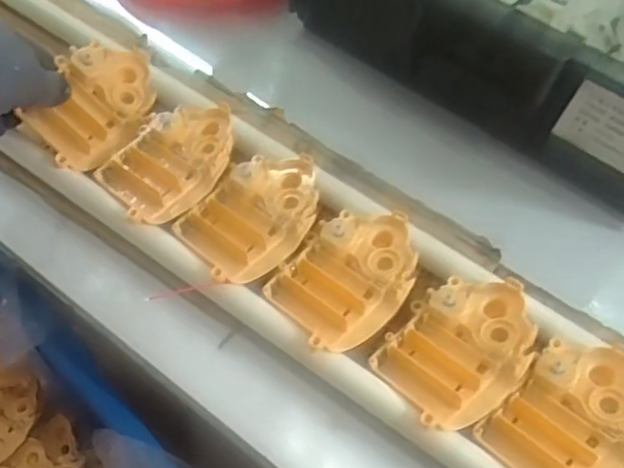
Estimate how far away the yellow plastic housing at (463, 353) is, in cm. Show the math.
Endpoints: (407, 401), (522, 288)
Actual size ≈ 9.6 cm
Apparent size = √((522 − 407)² + (401 − 288)²) = 161 px
Focal length ≈ 610 px
Distance = focal length × actual size / apparent size = 610 × 9.6 / 161 = 36.4 cm
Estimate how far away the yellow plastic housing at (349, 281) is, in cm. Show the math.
Endpoints: (405, 219), (299, 326)
Actual size ≈ 9.5 cm
Apparent size = √((405 − 299)² + (326 − 219)²) = 151 px
Distance = focal length × actual size / apparent size = 610 × 9.5 / 151 = 38.4 cm
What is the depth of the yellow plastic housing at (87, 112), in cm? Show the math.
Endpoints: (138, 49), (61, 165)
Actual size ≈ 9.9 cm
Apparent size = √((138 − 61)² + (165 − 49)²) = 139 px
Distance = focal length × actual size / apparent size = 610 × 9.9 / 139 = 43.4 cm
